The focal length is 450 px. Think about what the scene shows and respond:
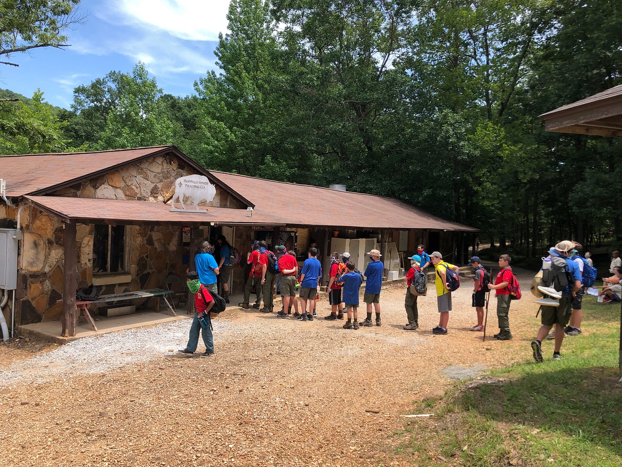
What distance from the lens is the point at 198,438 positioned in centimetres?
448

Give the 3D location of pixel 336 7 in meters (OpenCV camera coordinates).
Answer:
(1.86, -16.17, 32.22)

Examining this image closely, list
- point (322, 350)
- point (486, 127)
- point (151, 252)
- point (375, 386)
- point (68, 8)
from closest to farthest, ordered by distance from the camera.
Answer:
point (375, 386), point (322, 350), point (151, 252), point (68, 8), point (486, 127)

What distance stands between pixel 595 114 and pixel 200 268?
291 inches

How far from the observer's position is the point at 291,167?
3347cm

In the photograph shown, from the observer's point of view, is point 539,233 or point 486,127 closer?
point 486,127

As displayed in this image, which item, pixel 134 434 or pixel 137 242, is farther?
pixel 137 242

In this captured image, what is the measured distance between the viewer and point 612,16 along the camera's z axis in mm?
20453

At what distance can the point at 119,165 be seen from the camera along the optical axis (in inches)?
379

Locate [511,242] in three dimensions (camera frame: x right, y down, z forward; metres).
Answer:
(19.91, 0.84, 44.66)

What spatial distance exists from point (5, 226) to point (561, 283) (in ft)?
32.2

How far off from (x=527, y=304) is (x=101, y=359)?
506 inches

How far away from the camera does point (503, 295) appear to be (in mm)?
8883

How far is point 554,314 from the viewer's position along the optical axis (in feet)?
20.2

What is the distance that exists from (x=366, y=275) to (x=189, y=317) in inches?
162

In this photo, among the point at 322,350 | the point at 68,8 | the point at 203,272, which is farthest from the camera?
the point at 68,8

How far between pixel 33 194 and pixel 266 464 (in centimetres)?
677

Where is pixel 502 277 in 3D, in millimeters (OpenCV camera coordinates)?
(3811, 874, 8961)

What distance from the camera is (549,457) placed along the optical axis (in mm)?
3547

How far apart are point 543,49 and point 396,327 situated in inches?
1012

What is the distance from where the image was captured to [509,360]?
23.3ft

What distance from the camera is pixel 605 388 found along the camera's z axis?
469 cm

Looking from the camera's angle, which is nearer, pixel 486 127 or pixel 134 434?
pixel 134 434
